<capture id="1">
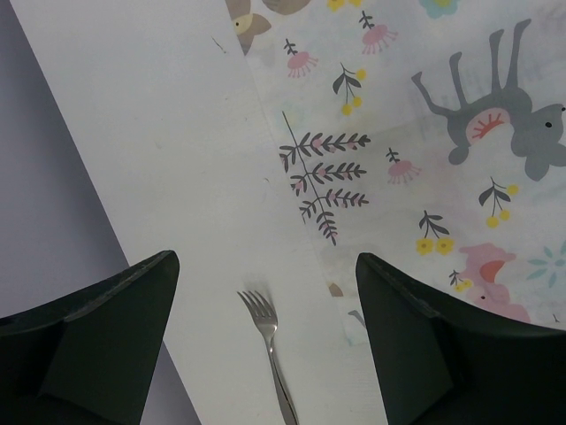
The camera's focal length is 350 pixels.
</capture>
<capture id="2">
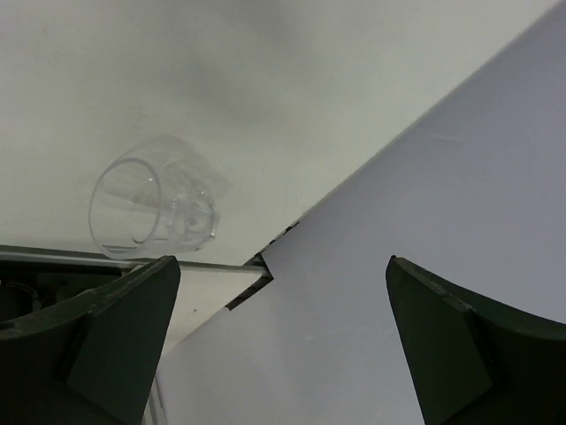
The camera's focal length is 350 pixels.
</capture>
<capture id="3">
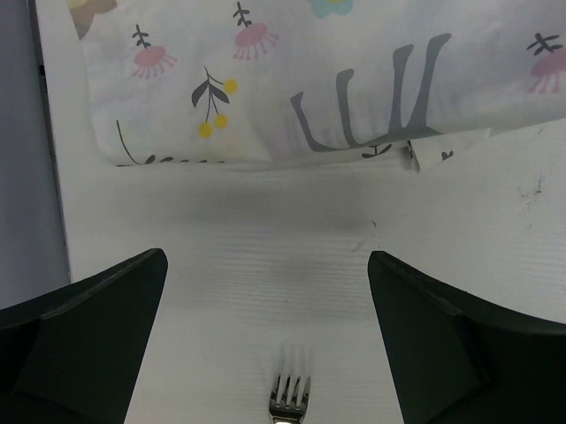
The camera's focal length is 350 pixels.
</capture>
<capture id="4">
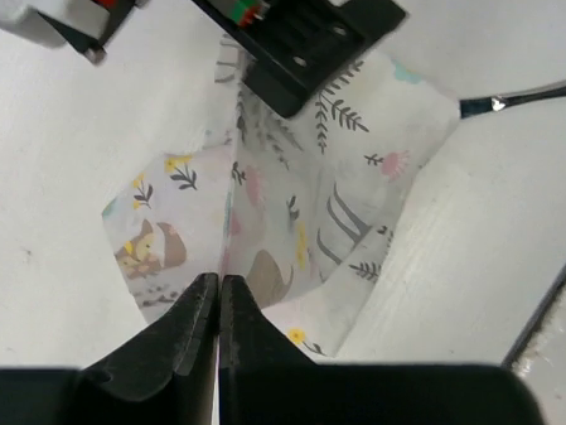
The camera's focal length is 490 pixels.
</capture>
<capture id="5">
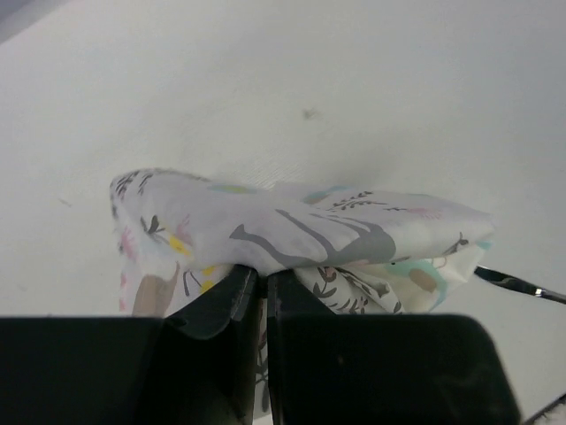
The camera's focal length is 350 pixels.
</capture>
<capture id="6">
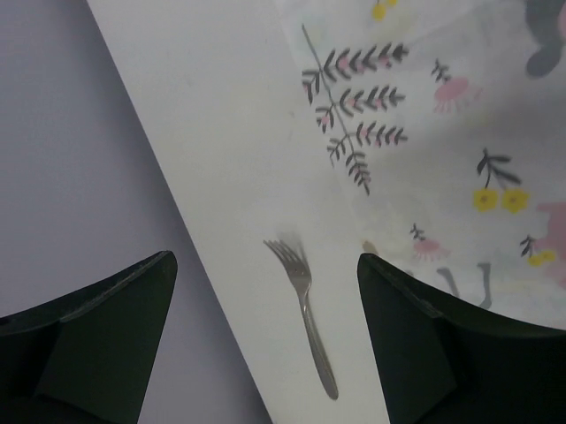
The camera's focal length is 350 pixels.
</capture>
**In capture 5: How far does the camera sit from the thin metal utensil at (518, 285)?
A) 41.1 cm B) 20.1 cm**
A) 41.1 cm

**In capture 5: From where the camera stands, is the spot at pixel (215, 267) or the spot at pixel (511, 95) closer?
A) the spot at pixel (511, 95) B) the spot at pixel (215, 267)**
B) the spot at pixel (215, 267)

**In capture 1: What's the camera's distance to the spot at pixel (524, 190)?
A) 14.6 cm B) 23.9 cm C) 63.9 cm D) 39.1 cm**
B) 23.9 cm

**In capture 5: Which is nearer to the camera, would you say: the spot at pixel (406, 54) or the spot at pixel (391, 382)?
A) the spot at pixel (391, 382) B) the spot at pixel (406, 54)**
A) the spot at pixel (391, 382)

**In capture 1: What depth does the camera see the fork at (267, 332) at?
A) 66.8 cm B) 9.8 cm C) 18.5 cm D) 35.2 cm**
D) 35.2 cm

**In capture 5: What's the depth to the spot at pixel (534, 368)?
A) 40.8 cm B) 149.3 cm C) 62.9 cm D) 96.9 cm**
A) 40.8 cm

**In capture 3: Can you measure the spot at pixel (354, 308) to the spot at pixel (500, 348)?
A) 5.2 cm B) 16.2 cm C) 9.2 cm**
B) 16.2 cm

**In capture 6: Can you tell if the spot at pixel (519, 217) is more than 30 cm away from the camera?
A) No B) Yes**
A) No

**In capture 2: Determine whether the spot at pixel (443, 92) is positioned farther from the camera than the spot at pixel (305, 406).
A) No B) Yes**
A) No

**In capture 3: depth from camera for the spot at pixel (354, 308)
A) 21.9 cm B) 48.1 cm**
A) 21.9 cm

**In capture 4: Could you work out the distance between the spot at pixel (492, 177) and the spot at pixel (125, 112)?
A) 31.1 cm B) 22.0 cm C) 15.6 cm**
A) 31.1 cm

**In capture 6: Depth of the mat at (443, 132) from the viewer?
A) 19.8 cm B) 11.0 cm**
A) 19.8 cm

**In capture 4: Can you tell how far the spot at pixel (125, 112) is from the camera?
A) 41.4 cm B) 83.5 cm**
A) 41.4 cm

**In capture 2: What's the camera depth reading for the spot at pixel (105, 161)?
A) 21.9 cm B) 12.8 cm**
A) 21.9 cm

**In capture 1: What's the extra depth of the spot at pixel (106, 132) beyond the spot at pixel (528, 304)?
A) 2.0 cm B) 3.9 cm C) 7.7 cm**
C) 7.7 cm

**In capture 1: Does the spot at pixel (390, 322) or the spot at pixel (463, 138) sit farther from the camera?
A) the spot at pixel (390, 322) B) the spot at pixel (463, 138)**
B) the spot at pixel (463, 138)

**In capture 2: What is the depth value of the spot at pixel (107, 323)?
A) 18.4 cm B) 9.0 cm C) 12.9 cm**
B) 9.0 cm

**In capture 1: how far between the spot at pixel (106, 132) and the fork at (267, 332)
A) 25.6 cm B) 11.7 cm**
A) 25.6 cm

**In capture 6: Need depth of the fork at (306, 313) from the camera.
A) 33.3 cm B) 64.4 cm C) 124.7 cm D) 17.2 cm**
A) 33.3 cm

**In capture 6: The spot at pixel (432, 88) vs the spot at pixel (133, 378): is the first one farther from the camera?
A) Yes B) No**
A) Yes

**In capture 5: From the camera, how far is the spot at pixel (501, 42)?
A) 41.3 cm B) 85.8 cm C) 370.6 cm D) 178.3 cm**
A) 41.3 cm

